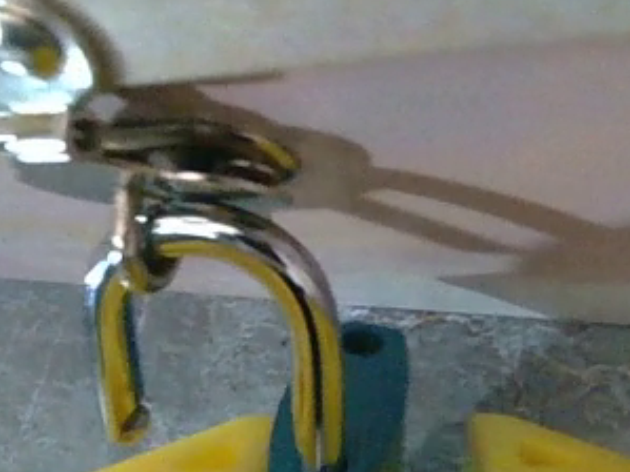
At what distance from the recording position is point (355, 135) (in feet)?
0.185

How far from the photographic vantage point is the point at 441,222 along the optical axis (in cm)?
7.2

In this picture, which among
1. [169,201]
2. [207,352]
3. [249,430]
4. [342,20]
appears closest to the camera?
[342,20]

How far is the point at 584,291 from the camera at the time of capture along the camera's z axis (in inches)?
3.39

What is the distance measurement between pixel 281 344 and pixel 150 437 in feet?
0.079

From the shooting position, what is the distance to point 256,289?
12.0 centimetres

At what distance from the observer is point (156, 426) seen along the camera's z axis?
0.412ft

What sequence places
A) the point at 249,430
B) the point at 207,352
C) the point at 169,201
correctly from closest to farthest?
the point at 169,201 → the point at 249,430 → the point at 207,352

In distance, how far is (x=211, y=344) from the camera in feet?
0.413

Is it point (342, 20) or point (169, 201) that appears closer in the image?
point (342, 20)

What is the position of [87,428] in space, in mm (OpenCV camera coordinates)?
(-34, 29, 131)

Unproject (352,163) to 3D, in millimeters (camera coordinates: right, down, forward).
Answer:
(3, -5, 62)

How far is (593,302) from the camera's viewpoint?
3.56 inches

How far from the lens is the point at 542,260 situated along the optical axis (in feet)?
0.254

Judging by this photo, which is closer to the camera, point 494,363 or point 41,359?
point 494,363

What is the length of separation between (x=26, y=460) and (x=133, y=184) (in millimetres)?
87

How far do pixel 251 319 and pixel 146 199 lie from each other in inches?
2.44

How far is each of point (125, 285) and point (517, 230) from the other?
0.107 ft

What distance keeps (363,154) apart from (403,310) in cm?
5.6

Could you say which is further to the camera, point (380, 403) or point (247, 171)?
point (380, 403)

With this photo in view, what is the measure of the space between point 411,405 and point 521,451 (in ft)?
0.091

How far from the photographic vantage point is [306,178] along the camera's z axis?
6.6 cm

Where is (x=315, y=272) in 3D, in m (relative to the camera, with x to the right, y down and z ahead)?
(0.000, 0.003, 0.068)
